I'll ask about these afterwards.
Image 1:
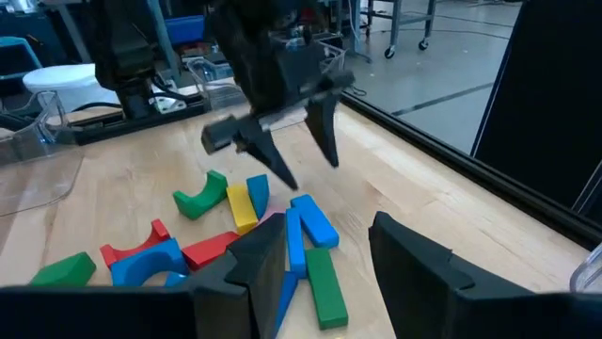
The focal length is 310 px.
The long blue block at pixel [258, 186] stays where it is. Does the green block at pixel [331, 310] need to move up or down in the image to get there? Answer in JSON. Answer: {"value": "up"}
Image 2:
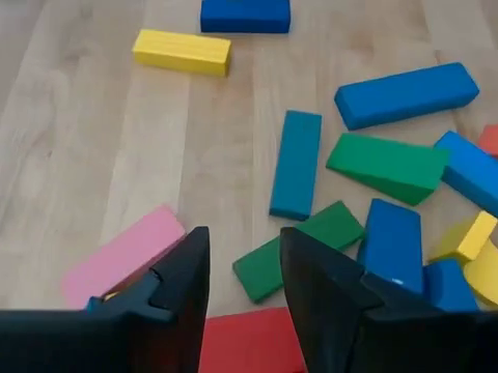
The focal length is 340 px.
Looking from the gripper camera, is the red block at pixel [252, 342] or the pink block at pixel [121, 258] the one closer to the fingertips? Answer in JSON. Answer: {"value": "red block"}
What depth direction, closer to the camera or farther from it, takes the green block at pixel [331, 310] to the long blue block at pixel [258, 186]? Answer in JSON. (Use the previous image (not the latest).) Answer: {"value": "farther"}
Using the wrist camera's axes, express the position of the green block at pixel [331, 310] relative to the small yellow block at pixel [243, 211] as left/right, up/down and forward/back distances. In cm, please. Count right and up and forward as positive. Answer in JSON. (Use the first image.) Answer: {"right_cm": 9.2, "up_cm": -6.8, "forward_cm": -10.0}
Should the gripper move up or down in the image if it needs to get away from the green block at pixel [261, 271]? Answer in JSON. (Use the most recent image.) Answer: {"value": "up"}
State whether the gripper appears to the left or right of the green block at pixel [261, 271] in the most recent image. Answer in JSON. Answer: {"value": "left"}
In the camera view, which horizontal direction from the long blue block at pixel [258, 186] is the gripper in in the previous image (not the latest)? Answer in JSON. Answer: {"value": "right"}
